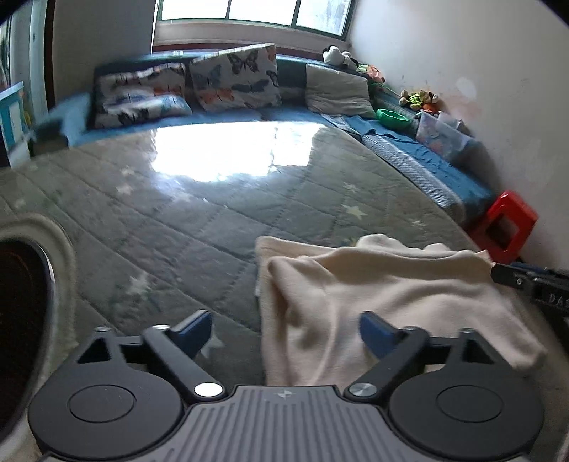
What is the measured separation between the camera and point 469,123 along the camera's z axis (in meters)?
1.421

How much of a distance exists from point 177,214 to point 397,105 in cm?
220.4

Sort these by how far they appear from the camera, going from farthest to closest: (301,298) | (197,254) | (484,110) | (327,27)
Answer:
1. (327,27)
2. (484,110)
3. (197,254)
4. (301,298)

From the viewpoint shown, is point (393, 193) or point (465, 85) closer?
point (393, 193)

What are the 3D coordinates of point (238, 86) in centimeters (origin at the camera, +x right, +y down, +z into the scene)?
(-30.9, -107.6, 148.4)

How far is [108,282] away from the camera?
6.84 inches

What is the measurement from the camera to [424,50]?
1493 mm

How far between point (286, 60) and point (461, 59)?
136.9cm

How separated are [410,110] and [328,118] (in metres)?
0.738

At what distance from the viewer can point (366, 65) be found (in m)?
1.964

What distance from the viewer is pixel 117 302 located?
0.164m

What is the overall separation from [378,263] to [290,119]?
151.1 cm

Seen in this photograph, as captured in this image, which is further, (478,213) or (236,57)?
(236,57)

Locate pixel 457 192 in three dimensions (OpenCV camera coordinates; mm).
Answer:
(919, -304, 1161)

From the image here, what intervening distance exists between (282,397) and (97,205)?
27.8 cm

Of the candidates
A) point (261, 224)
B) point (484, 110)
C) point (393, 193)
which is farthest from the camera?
point (484, 110)

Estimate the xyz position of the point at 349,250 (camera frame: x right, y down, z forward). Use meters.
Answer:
(0.052, 0.001, 0.208)

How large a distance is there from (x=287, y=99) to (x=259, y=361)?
6.639 ft

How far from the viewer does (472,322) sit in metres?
0.178

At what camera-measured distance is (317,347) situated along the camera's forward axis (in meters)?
0.150

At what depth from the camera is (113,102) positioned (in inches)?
44.02

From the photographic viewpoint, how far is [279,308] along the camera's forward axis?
176 millimetres

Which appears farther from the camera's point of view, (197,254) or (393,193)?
(393,193)
